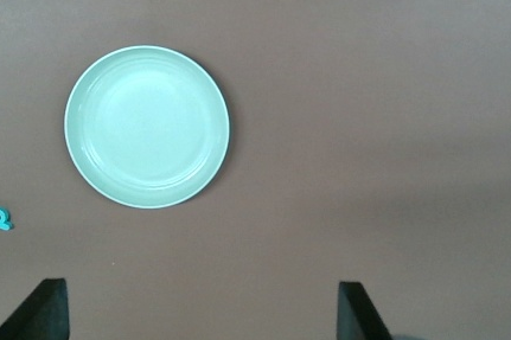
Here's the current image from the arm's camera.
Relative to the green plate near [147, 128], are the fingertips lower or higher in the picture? lower
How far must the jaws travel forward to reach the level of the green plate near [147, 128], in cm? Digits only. 41
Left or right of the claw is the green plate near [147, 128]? left
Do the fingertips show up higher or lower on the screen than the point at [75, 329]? higher
